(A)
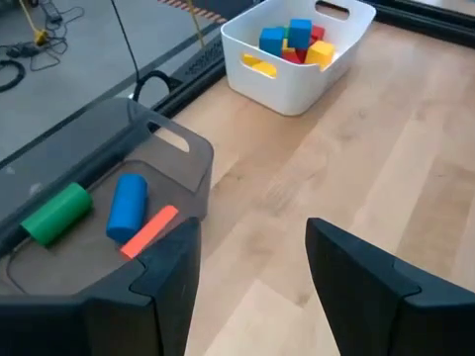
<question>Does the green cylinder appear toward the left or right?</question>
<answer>Left.</answer>
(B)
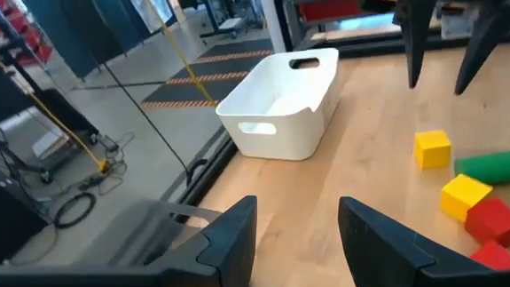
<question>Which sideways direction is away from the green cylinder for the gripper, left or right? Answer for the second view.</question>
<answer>Left.</answer>
